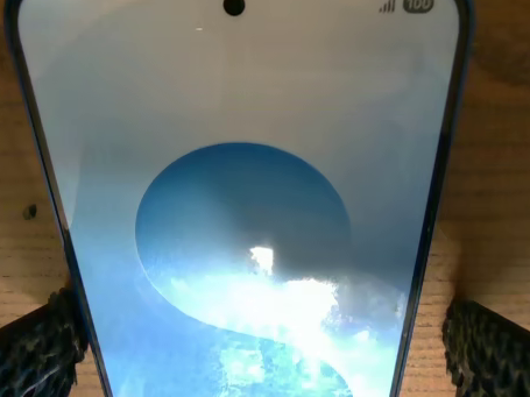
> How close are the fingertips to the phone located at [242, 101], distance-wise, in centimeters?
5.6 centimeters
